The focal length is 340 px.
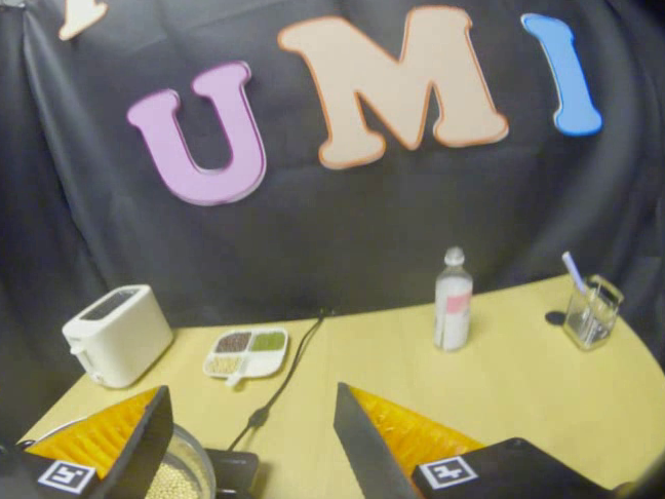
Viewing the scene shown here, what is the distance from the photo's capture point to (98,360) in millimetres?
438

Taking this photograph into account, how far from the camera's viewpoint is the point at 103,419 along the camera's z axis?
0.280 ft

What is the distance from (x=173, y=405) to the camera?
0.458 meters

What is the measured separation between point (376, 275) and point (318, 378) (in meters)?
0.266

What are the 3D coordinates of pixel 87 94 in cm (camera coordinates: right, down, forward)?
(-52.8, -42.0, 51.9)

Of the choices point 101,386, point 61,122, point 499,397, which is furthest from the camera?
point 61,122

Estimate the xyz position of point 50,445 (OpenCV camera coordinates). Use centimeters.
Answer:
(-8.6, 7.5, 5.8)

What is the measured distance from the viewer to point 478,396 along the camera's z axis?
42.3cm

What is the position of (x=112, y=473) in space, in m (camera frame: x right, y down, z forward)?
(-0.057, 0.074, 0.056)

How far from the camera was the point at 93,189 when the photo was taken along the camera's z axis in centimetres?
61.4

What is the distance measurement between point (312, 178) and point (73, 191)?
22.53 inches

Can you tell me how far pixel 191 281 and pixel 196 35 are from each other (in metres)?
0.623

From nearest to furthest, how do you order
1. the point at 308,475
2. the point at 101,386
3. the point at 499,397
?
the point at 308,475 → the point at 499,397 → the point at 101,386

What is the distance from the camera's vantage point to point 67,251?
0.616m

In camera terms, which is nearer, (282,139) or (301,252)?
(282,139)

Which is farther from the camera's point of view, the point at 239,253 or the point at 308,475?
the point at 239,253

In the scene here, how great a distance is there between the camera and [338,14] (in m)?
0.457

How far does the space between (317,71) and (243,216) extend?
0.352 m

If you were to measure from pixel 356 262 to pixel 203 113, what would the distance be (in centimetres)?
45.1

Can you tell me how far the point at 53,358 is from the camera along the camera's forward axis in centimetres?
50.0

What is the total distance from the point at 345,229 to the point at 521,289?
0.461 m

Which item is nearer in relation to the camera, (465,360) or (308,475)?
(308,475)

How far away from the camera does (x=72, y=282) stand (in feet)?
2.014
